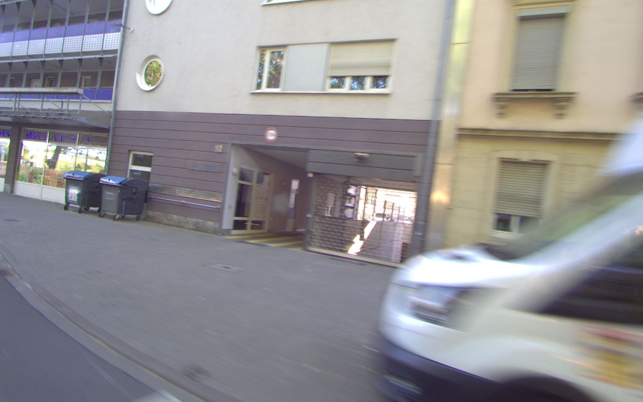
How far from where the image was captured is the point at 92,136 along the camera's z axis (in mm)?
14252

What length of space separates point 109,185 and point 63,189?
488 centimetres

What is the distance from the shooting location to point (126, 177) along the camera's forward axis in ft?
42.7

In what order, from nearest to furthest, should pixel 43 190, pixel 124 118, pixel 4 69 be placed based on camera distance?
pixel 124 118 < pixel 43 190 < pixel 4 69

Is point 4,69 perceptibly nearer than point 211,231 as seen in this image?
No

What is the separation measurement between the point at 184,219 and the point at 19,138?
1047 centimetres

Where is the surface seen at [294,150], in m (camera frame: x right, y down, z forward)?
(-0.84, -1.51, 10.74)

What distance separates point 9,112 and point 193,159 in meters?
11.3

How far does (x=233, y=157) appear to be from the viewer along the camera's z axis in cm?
1144

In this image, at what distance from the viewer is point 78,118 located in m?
14.2

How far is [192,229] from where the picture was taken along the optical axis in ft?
38.2

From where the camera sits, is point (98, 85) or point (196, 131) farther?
point (98, 85)

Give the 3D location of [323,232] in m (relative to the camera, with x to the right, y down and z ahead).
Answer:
(0.05, 1.00, 11.22)

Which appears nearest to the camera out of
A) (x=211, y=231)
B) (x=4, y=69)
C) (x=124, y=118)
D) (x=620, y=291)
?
(x=620, y=291)

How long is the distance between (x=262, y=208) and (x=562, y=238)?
12040mm

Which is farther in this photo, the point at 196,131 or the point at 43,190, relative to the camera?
the point at 43,190

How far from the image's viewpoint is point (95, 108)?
45.6ft

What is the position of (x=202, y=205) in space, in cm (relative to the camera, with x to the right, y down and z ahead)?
(-401, 15, 1159)

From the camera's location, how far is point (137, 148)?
507 inches

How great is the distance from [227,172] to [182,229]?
255 cm

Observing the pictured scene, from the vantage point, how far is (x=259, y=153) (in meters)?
12.8

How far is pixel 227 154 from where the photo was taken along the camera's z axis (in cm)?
1134

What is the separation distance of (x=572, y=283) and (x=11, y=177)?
20930 mm
